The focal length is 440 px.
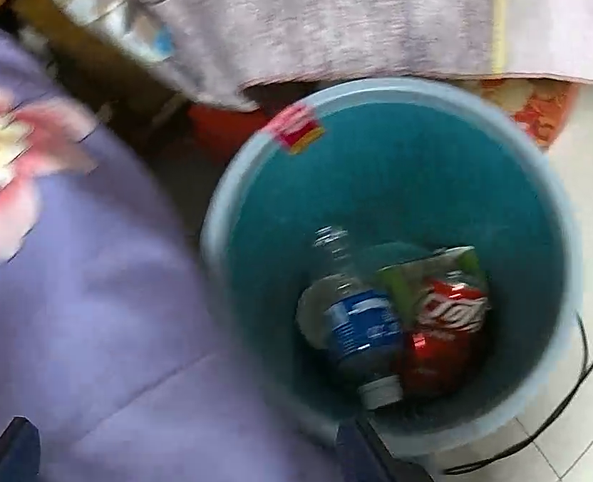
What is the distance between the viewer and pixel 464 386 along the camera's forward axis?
31.0 cm

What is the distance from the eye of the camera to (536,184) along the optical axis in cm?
24.8

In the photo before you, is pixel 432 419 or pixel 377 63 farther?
pixel 377 63

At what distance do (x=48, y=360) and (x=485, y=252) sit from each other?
1.126 ft

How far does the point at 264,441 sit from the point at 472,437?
113mm

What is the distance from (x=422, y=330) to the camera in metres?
0.329

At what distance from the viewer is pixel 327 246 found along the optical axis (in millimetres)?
385

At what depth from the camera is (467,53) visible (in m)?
0.301

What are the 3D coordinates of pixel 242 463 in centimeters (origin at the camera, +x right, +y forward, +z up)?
(-1.9, 16.0, -9.0)

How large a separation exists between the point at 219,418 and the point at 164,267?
84 millimetres

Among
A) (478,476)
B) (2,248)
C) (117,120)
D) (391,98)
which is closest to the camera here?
(2,248)

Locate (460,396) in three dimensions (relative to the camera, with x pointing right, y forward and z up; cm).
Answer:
(12.8, 29.8, -10.8)

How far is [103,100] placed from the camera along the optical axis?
609 millimetres

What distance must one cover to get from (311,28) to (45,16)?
37.5 centimetres

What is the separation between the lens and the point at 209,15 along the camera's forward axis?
1.070 feet

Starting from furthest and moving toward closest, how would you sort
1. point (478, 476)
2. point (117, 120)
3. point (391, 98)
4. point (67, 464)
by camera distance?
point (117, 120) > point (478, 476) > point (391, 98) > point (67, 464)

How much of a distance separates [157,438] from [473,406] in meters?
0.182

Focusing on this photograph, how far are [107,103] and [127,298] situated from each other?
529 millimetres

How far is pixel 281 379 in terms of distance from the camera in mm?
242

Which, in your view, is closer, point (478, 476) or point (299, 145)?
point (299, 145)

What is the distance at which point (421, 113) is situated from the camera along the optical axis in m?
0.292

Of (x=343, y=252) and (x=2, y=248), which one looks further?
(x=343, y=252)

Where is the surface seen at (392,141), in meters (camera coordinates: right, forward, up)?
(0.074, 0.321, 0.075)
